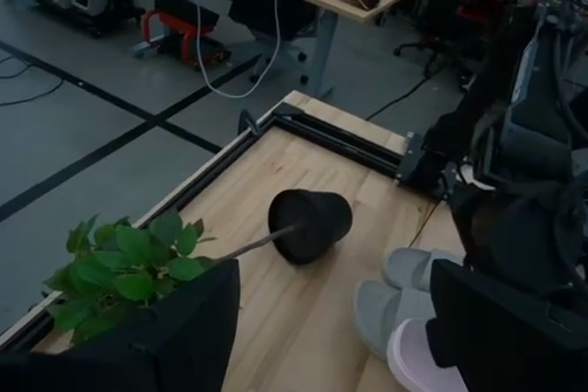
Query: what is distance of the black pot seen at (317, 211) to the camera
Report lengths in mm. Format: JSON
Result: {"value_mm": 572}
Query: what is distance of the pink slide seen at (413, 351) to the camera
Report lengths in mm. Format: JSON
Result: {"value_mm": 399}
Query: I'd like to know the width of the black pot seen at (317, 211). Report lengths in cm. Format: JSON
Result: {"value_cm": 13.5}
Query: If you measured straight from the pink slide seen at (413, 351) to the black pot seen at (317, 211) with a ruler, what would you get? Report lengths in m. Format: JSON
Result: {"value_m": 0.248}
